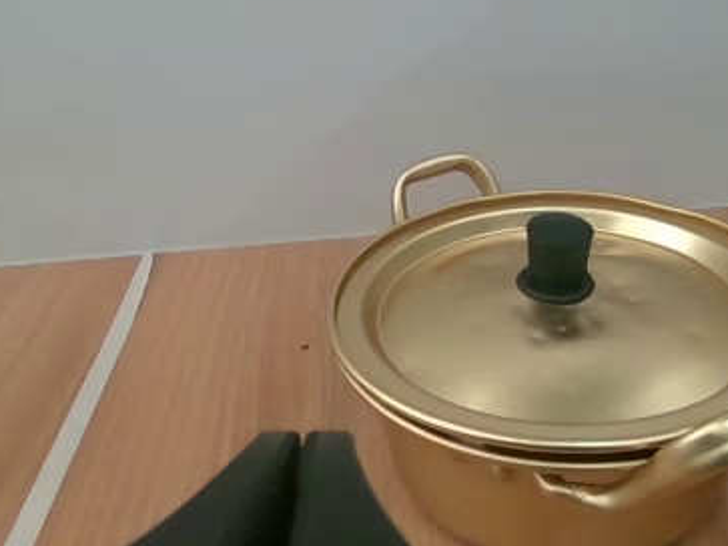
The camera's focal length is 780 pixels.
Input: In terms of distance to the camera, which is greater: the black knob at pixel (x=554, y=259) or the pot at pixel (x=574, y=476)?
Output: the black knob
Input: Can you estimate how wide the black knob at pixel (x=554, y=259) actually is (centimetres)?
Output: 2.1 cm
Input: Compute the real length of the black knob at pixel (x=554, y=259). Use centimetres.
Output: 3.1 cm
